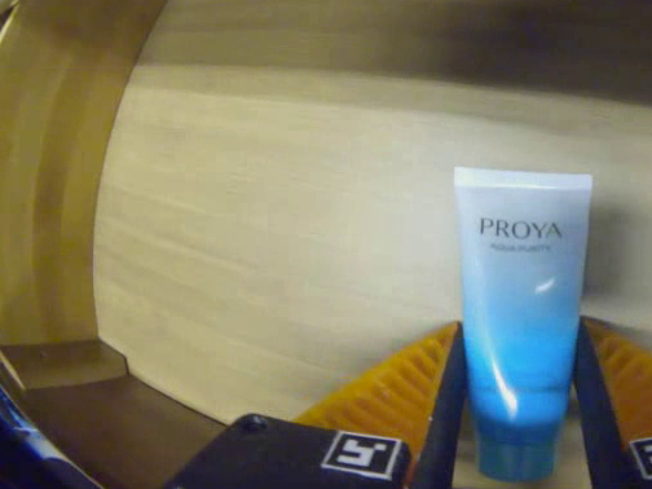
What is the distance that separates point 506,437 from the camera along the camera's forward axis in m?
0.110

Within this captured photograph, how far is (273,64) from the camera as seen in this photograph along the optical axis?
0.574 ft

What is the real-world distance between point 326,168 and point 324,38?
6.6 cm

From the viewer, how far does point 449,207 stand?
14.5 centimetres

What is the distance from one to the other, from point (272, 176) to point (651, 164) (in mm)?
153

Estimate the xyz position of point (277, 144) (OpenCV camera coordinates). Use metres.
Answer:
(-0.023, -0.047, 0.177)

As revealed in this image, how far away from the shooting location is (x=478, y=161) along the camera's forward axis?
139mm

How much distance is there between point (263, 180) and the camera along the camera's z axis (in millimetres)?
181

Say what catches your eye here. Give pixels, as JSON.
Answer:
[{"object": "open wooden drawer", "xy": [271, 214]}]

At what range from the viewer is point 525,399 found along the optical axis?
4.12 inches

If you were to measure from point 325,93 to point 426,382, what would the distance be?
129 mm

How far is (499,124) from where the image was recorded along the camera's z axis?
13.4 cm

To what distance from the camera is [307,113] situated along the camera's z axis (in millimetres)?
169

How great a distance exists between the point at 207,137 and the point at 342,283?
10.2 centimetres

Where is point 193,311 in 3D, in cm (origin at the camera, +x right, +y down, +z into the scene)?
(-7.3, 4.1, 20.6)
